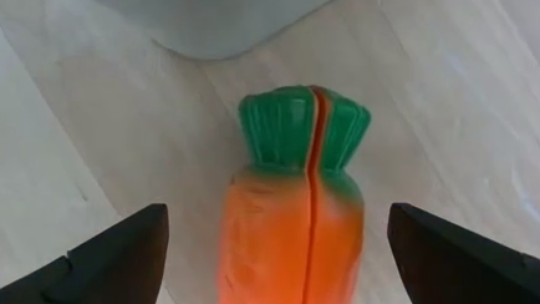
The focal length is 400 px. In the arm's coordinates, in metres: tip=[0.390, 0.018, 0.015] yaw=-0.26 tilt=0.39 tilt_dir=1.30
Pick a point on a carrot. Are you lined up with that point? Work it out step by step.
Carrot: at (293, 251)
Spot straight below the gripper: (283, 225)
Offset right in the image ≈ 0.001 m
Offset up in the image ≈ -0.004 m
Image right, in the arm's axes = (cos(yaw), sin(yaw)) = (cos(-0.26), sin(-0.26)) = (0.966, -0.257)
Image up, in the arm's axes = (-sin(yaw), cos(yaw)) = (0.257, 0.966)
Move = offset right × image right + offset up × image up = 0.001 × (0.966, -0.257) + (-0.004) × (0.257, 0.966) = (0.000, -0.004) m
Goal = tip + move = (0.390, 0.018) + (0.000, -0.004) = (0.390, 0.014) m
Distance to move = √(0.000² + (-0.004)²) = 0.004 m
Lined up (within 0.02 m)? 0.004 < 0.02, so yes
